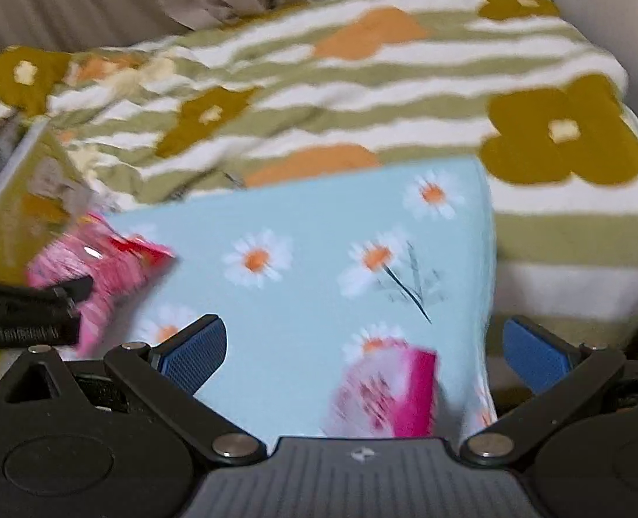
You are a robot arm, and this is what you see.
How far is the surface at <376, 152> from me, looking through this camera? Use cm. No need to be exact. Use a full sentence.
From the viewpoint of this photo, the surface at <376, 152> is 64 cm away.
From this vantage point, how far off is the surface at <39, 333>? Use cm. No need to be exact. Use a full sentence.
Measured from the camera, the surface at <39, 333> is 18 cm away.
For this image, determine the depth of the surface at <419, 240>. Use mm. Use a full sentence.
Looking through the camera, the surface at <419, 240> is about 306 mm away.
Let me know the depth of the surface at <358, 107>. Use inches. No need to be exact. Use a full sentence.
In camera coordinates, the surface at <358, 107> has a depth of 29 in.
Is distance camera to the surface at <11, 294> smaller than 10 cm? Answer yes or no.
no
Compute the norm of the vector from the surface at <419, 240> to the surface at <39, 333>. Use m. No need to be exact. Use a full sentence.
Between the surface at <419, 240> and the surface at <39, 333>, the distance is 0.25 m.
